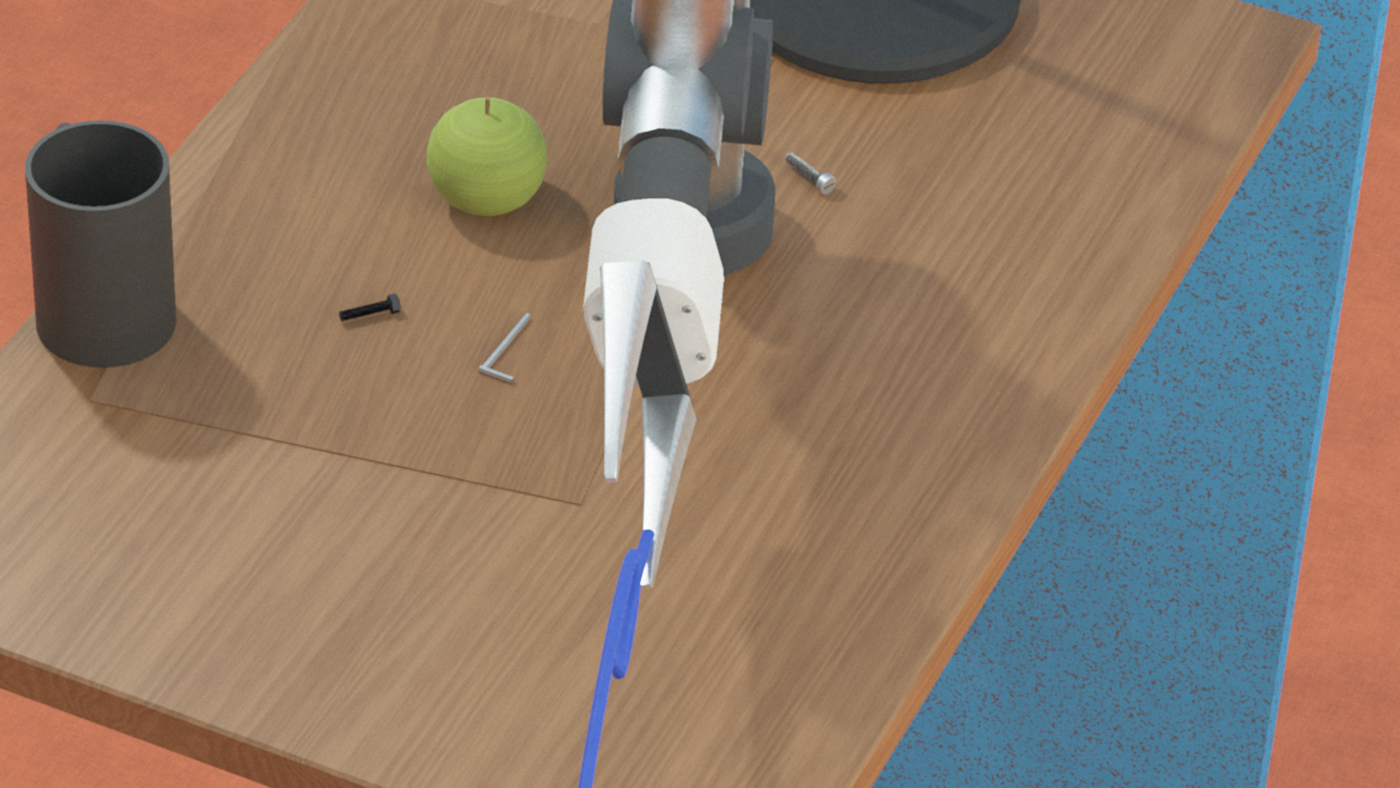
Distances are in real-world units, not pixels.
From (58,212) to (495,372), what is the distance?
243mm

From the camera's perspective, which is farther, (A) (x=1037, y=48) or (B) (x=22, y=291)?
(B) (x=22, y=291)

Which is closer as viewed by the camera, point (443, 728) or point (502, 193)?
point (443, 728)

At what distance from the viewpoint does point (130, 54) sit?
4.228 m

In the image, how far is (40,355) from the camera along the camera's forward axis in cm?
260.9

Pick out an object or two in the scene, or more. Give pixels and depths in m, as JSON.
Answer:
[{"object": "bolt", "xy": [820, 180], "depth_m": 2.724}]

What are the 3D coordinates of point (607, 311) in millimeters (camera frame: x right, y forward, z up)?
(-44, 2375, 39)

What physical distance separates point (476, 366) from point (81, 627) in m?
0.274

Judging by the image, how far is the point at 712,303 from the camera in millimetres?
2445

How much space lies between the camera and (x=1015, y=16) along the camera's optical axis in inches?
111.82

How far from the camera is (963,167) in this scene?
275.2 centimetres

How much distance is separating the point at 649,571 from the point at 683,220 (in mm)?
178

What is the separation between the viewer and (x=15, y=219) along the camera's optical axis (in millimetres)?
4060

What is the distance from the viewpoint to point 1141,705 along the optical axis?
339.3 cm

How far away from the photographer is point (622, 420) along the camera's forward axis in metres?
2.341

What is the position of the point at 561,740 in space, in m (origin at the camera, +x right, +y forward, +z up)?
(-0.067, 2.413, -0.167)

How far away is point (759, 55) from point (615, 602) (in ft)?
1.309

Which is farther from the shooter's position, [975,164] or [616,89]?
[975,164]
